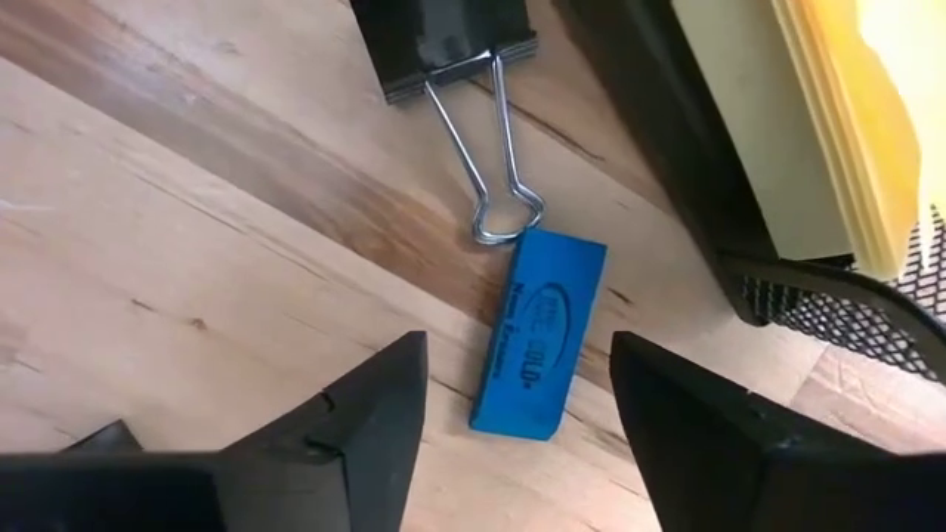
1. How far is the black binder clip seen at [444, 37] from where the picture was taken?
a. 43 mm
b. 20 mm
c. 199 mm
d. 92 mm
d.
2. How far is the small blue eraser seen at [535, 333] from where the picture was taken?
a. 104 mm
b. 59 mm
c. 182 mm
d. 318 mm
a.
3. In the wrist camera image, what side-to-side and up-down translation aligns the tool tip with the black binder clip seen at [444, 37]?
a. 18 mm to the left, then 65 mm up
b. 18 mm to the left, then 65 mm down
a.
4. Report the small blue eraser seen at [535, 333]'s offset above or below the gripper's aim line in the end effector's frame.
6 mm up.
